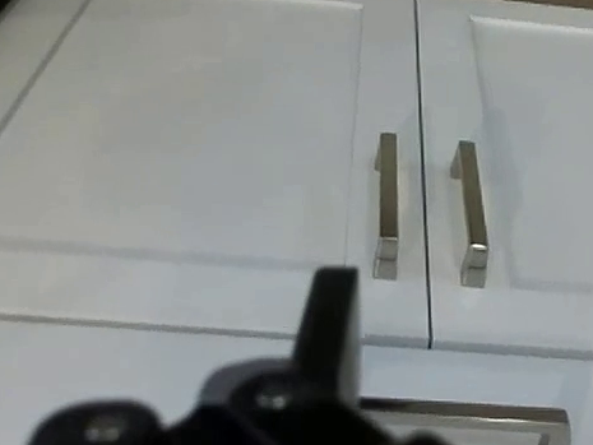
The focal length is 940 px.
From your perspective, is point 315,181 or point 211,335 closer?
point 211,335

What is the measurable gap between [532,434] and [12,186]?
40.4cm

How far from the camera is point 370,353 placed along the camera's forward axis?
56.1cm

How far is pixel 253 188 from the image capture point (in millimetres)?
705

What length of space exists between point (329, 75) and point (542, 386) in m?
0.418

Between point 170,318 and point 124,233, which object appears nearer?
point 170,318

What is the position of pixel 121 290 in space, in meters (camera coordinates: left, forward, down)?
(0.106, 0.606, 0.042)

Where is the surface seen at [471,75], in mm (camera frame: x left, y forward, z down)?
(-168, 881, -141)

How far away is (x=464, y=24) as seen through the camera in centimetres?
97.9

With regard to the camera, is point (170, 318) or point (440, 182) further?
point (440, 182)

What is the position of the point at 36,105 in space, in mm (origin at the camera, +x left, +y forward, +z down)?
(207, 795, -96)

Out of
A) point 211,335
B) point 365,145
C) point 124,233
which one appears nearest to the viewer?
point 211,335

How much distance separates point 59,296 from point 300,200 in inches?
7.27

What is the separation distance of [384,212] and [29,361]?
0.237 meters

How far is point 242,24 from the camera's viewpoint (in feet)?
3.114

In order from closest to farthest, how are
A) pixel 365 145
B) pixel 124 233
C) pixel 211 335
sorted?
1. pixel 211 335
2. pixel 124 233
3. pixel 365 145

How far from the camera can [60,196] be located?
686mm

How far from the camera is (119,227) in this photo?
660mm

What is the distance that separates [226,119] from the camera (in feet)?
2.595

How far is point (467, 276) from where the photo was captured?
0.614 meters

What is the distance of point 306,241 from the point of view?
0.652 meters

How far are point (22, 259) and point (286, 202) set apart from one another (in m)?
0.182

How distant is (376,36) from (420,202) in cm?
30.2
